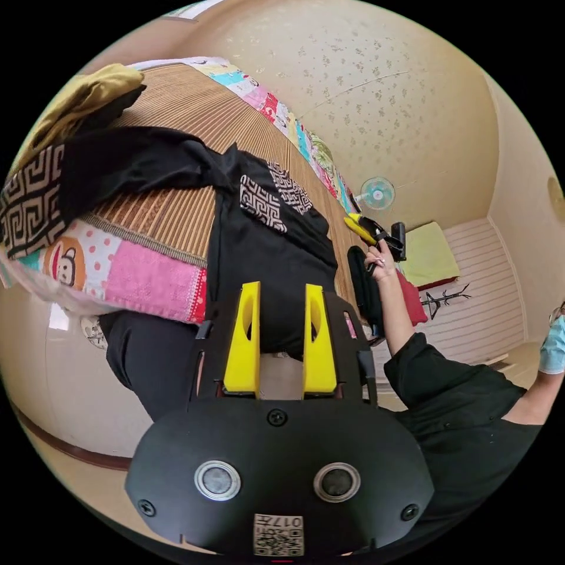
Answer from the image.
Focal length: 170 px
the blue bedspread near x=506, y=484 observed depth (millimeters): No blue bedspread in view.
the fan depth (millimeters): 1623
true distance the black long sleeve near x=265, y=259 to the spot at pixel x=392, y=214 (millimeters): 2866
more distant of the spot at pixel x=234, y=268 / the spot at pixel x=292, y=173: spot at pixel x=292, y=173
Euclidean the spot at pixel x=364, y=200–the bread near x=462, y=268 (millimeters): Not in frame.
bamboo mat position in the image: x=176, y=218
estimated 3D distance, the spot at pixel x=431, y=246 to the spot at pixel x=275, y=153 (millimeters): 3035
